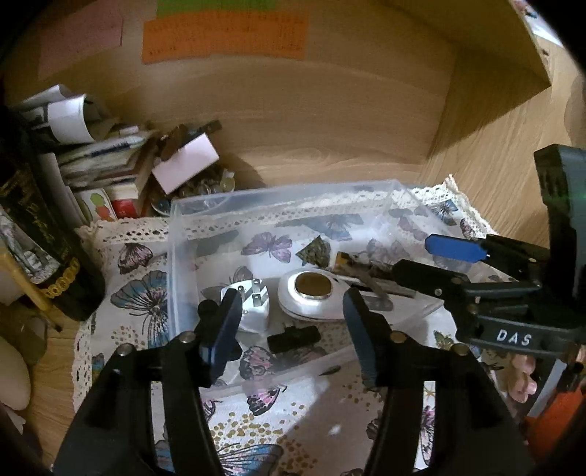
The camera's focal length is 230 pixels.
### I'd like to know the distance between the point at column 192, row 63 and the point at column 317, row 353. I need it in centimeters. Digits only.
33.6

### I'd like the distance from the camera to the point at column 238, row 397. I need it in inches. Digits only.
5.2

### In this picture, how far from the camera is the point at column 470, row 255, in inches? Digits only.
5.8

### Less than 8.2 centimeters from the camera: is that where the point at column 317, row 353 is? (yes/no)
no

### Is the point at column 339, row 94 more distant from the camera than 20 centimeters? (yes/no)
yes

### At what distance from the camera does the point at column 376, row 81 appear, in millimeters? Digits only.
273

